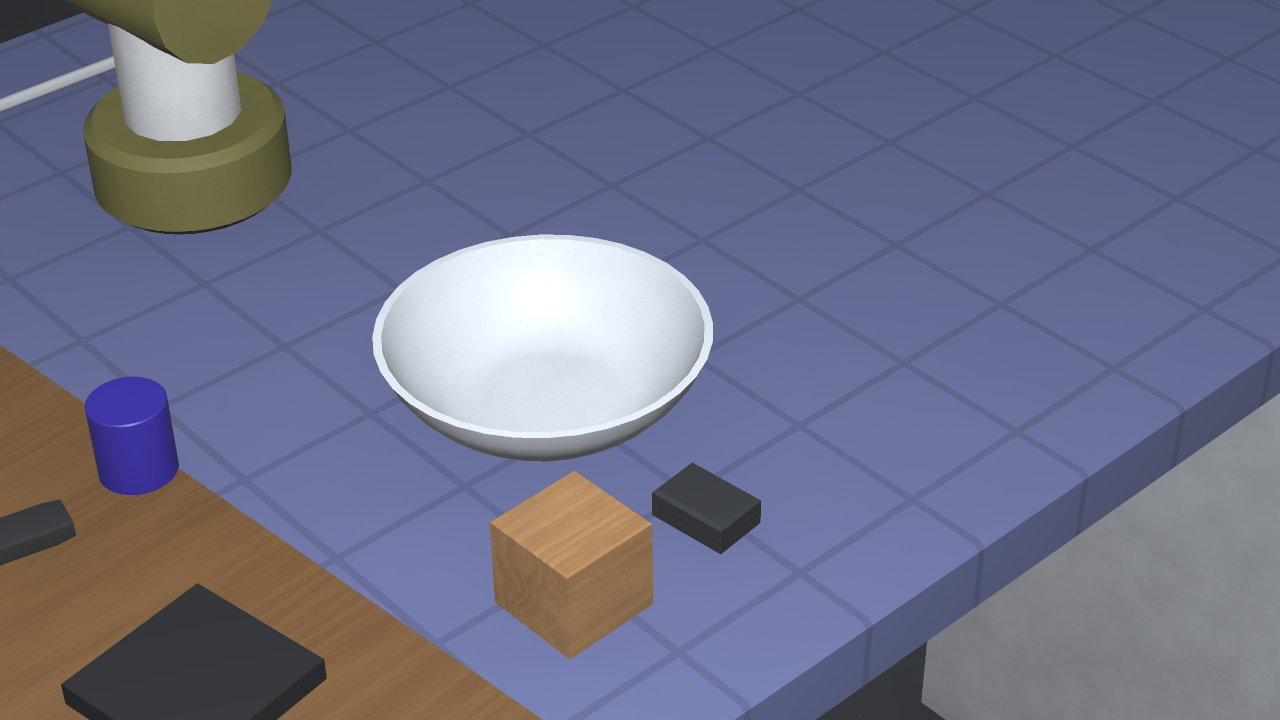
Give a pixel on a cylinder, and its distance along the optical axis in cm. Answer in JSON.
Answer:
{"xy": [132, 435], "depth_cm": 73.4}

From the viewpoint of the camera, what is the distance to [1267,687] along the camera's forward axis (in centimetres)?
160.3

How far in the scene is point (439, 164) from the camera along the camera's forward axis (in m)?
0.914

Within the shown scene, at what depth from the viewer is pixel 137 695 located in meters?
0.664

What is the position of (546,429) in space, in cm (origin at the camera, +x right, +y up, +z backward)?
(-3.2, -2.4, -77.0)

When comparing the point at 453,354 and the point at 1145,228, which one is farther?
the point at 1145,228

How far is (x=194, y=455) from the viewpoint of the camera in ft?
2.515

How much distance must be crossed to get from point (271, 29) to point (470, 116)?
4.79 inches

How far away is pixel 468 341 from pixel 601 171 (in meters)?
0.135

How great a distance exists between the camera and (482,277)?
2.653 ft

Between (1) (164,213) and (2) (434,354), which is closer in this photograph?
(2) (434,354)

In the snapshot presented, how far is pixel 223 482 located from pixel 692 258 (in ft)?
0.682

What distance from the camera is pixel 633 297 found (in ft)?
2.641

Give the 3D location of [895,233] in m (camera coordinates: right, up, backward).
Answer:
(0.100, 0.049, -0.871)

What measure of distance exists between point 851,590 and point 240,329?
25.8 centimetres

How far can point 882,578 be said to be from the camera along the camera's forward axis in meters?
0.715

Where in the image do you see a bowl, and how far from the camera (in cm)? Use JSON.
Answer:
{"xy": [543, 344], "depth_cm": 80.9}

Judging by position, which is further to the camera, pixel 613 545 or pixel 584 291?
pixel 584 291

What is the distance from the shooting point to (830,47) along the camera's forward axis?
98.8 centimetres
